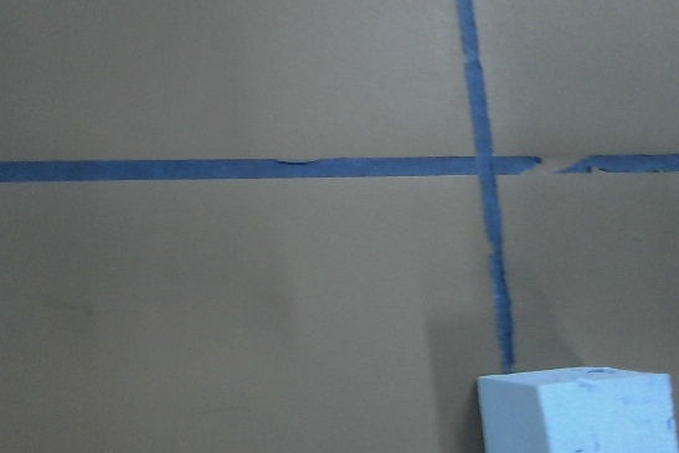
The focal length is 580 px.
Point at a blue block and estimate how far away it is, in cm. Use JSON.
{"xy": [580, 439], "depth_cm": 22.3}
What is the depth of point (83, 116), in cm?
28.3
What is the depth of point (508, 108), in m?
0.314
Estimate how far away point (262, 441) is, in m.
0.267
